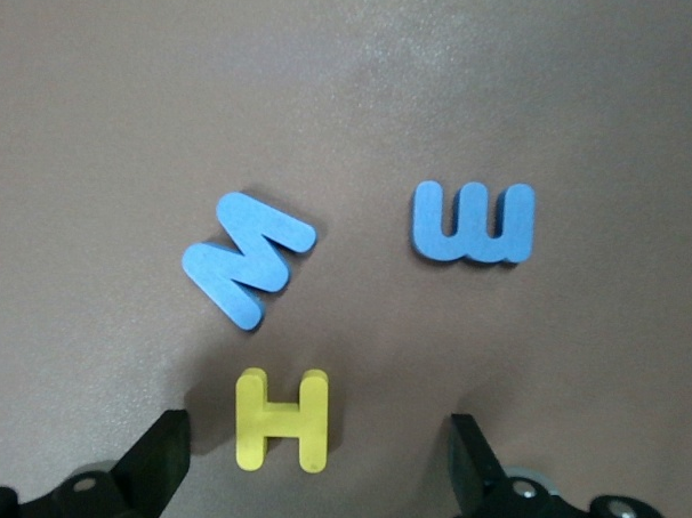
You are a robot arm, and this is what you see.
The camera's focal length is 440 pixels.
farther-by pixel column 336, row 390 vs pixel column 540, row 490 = 1.7 inches
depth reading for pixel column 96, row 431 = 5.9 inches
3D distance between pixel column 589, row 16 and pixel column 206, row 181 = 5.2 inches
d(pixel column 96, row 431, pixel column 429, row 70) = 6.4 inches
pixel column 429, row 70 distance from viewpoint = 5.5 inches
